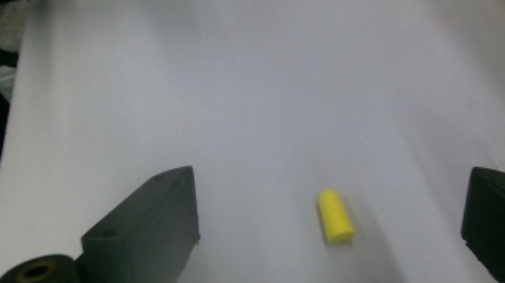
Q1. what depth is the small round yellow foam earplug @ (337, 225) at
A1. Seen from the camera, the small round yellow foam earplug @ (337, 225) lies at a depth of 6 in.

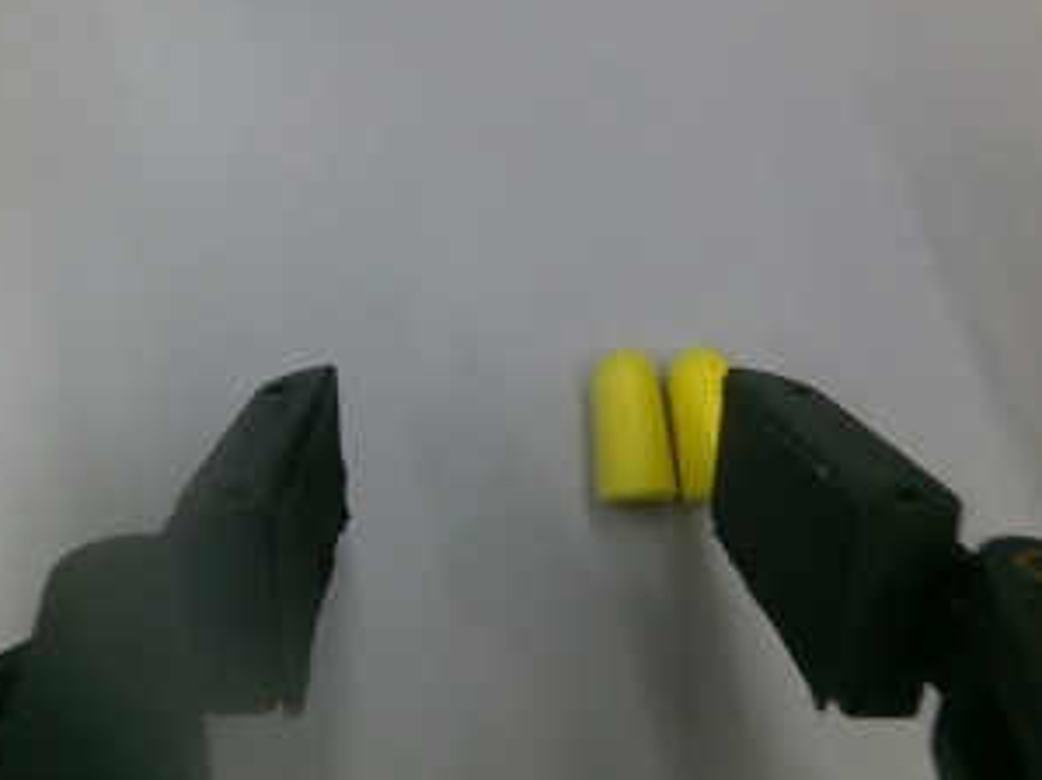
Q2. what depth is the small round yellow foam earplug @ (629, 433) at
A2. Seen from the camera, the small round yellow foam earplug @ (629, 433) lies at a depth of 5 in.

